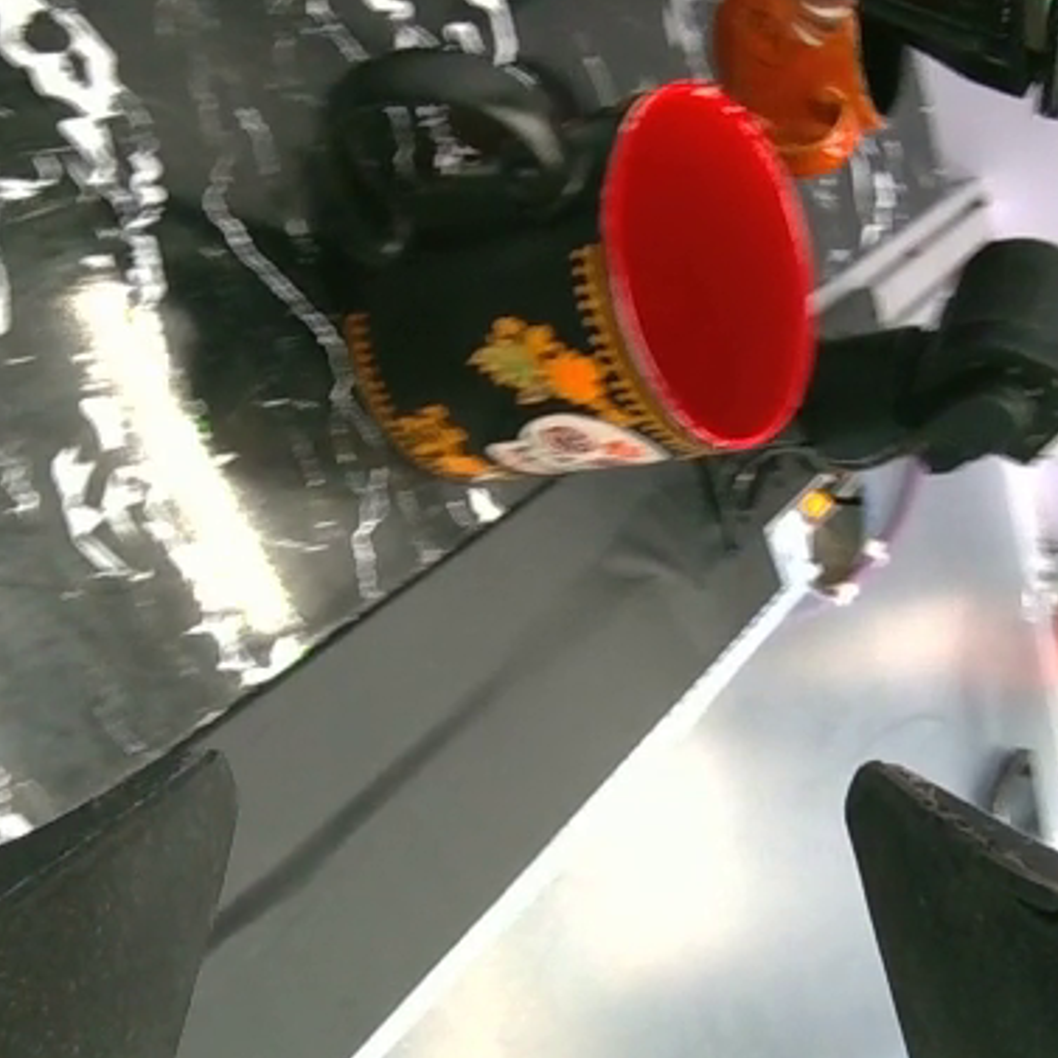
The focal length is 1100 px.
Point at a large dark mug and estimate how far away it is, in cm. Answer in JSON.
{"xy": [579, 298], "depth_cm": 28.8}
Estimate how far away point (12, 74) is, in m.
0.276
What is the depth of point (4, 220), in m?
0.276
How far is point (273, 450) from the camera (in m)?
0.335
